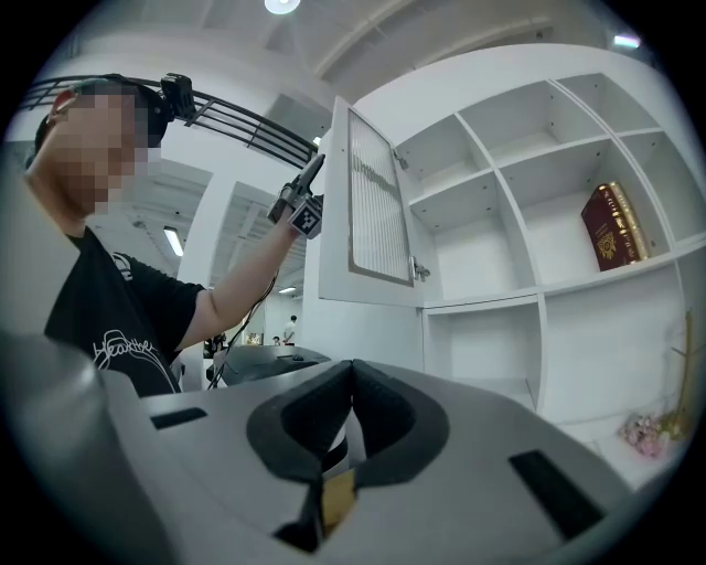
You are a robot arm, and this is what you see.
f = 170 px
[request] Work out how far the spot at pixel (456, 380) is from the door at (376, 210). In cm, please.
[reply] 60.1 cm.
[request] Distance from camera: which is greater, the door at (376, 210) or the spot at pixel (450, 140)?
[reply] The spot at pixel (450, 140).
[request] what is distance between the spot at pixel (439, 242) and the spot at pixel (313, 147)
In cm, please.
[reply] 252.6 cm.
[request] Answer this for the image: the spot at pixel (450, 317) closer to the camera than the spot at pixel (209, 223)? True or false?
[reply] True.
